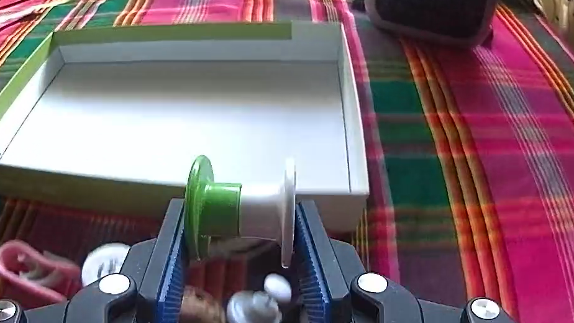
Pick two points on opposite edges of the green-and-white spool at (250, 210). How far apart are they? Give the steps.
Physical size ≈ 3.0 cm
Edge pixels: (185, 208), (294, 213)
Size in pixels = √((294 - 185)² + (213 - 208)²) = 109 px
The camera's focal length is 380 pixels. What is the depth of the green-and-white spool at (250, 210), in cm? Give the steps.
Depth = focal length · physical size / size in pixels = 380 · 3.0 / 109 = 10.5 cm
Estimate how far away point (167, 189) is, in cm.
17.4
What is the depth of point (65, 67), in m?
0.311
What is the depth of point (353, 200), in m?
0.165
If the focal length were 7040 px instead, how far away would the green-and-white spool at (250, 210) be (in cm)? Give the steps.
Depth = focal length · physical size / size in pixels = 7040 · 3.0 / 109 = 193.8 cm
